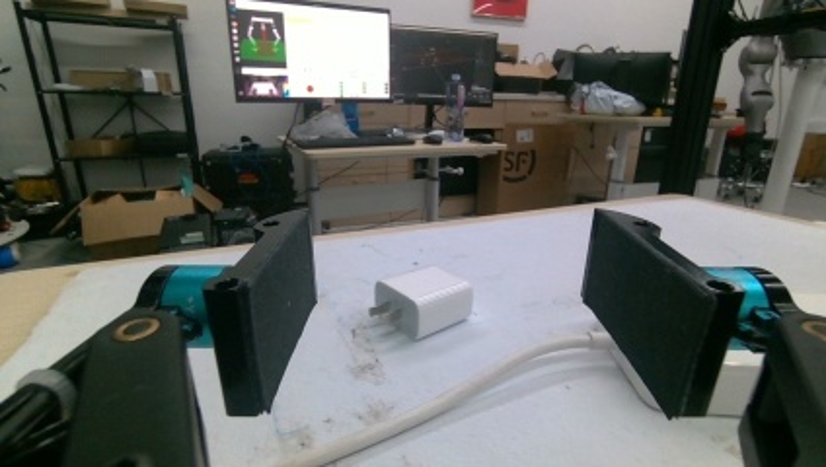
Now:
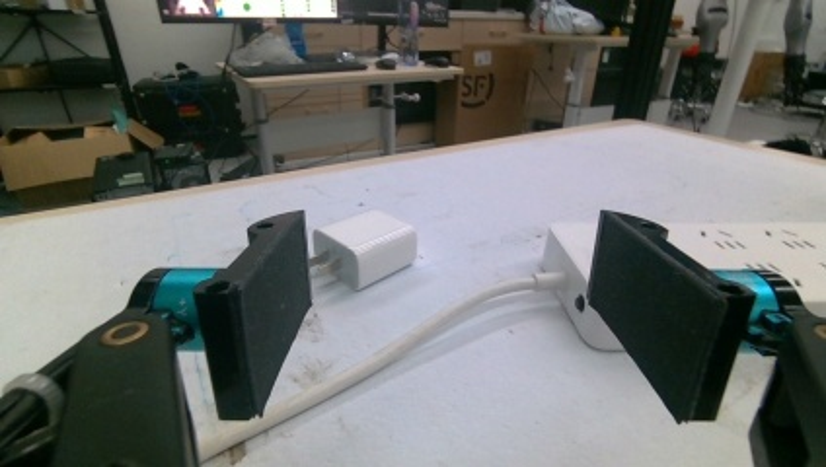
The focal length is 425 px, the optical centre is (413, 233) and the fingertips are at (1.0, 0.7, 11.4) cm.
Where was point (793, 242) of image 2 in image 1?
out of view
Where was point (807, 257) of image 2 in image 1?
out of view
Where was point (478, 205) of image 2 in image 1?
[528, 268]
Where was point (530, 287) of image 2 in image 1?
[585, 344]
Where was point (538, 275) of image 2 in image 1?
[592, 333]
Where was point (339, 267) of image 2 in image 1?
[399, 317]
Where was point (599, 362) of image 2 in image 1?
[660, 423]
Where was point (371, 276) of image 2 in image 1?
[429, 327]
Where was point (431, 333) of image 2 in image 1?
[489, 383]
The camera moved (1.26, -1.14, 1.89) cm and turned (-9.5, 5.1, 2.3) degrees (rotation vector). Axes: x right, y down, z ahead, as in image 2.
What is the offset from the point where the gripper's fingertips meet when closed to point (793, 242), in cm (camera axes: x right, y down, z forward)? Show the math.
Same point in image 1: out of view, so can't triangulate
Depth: about 25.1 cm
Right of the camera: about 22.8 cm
Down from the camera: about 0.5 cm
From the fingertips = (right, down, depth) - fingertips = (22.8, 0.5, 25.1) - (1.0, 0.7, 11.4) = (21.8, -0.2, 13.7) cm
Between the fingers? no
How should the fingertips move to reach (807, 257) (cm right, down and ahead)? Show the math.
Same point in image 1: out of view, so can't triangulate
Depth: about 23.6 cm
Right of the camera: about 22.2 cm
Down from the camera: about 1.4 cm
From the fingertips = (right, down, depth) - fingertips = (22.2, 1.4, 23.6) - (1.0, 0.7, 11.4) = (21.2, 0.7, 12.2) cm
Between the fingers? no
